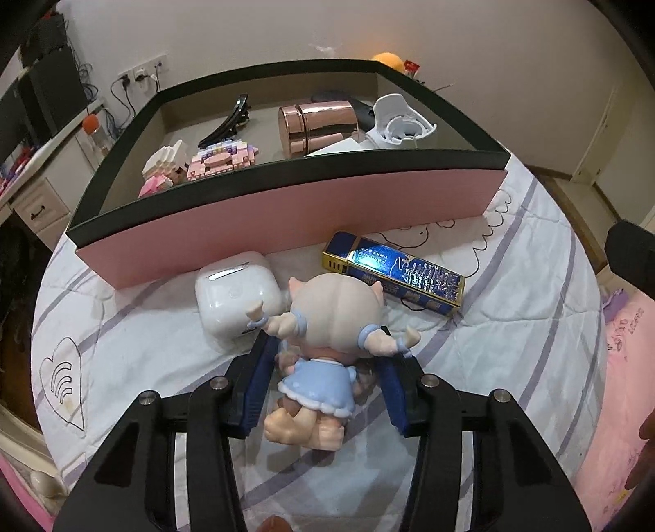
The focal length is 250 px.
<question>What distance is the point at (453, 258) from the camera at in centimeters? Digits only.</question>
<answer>14.4</answer>
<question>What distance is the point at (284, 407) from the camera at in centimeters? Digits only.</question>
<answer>8.8</answer>
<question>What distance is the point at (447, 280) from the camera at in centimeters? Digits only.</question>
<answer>12.3</answer>
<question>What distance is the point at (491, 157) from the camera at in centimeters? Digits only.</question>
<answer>12.0</answer>
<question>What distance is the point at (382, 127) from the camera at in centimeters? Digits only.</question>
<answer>15.7</answer>
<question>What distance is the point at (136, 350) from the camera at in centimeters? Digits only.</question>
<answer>10.9</answer>
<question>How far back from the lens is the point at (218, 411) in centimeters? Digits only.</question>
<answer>6.6</answer>
